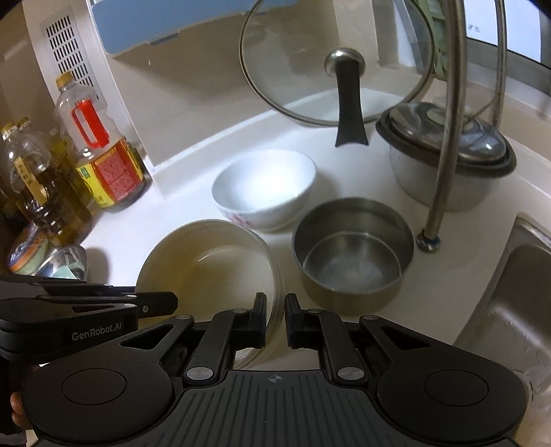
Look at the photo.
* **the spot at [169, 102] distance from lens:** 0.350 m
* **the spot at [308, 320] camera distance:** 0.098 m
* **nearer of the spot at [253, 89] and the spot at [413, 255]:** The spot at [413, 255]
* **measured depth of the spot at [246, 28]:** 0.295 m
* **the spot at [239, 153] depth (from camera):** 0.461 m
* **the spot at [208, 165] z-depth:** 0.438 m
